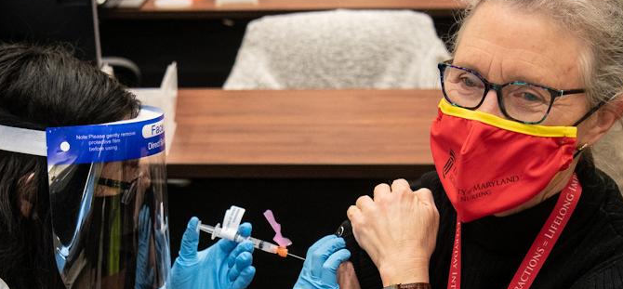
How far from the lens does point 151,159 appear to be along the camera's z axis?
140 cm

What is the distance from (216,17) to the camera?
155 inches

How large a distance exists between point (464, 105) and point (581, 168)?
24 centimetres

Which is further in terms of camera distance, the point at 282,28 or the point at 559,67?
the point at 282,28

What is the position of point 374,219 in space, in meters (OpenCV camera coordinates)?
(0.11, 0.13, 1.39)

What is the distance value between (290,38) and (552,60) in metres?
1.91

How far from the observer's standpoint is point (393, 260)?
133 centimetres

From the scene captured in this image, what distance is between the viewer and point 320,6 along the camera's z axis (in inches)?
152

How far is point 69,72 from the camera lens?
1276 millimetres

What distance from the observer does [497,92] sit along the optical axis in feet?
4.20

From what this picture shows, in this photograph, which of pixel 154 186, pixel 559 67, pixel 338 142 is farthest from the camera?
pixel 338 142

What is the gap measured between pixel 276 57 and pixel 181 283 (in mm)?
1595

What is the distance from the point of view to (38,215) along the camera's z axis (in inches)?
51.5

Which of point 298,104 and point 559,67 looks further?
point 298,104

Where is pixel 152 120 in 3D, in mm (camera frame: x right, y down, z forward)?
(-266, -41, 1329)

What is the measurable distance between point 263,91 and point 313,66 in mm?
350

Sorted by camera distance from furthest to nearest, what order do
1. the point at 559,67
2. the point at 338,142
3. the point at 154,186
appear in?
the point at 338,142 > the point at 154,186 > the point at 559,67

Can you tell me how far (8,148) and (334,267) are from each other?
0.58 meters

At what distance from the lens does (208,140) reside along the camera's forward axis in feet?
7.86

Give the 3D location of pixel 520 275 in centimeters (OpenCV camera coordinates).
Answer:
(34, 21, 132)

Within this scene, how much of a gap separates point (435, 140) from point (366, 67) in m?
1.76

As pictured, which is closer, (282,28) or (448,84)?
(448,84)

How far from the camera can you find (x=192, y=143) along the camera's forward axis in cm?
237
